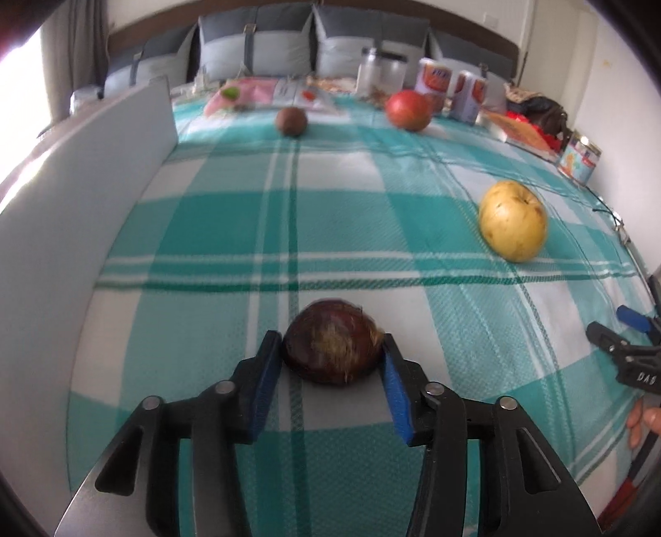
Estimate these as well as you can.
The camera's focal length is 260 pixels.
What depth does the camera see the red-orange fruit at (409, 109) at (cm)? roughly 29.5 cm
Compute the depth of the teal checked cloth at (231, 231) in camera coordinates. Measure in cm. roughly 17.0 cm
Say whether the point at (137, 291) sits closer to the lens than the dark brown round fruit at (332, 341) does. nope
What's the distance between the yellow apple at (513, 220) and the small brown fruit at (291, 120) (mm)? roughly 249 mm
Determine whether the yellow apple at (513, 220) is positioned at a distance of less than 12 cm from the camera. nope
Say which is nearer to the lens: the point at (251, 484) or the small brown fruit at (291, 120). the point at (251, 484)
